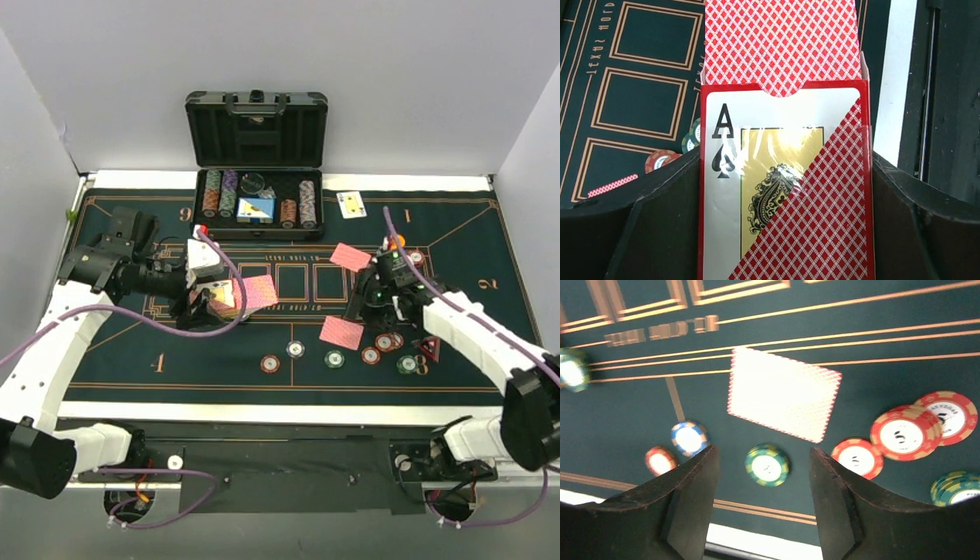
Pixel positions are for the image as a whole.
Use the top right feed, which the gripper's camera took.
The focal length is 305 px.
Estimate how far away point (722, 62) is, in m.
0.121
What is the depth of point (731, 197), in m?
0.081
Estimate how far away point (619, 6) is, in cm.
39.8
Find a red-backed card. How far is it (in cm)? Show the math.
Pixel: (776, 10)
Edges: (705, 25), (855, 10)
Span in pixels = √((855 − 705)² + (25 − 10)²) = 151 px
Real span ≈ 6.2 cm
Distance from the camera = focal length × real span / span in pixels = 305 × 6.2 / 151 = 12.5 cm
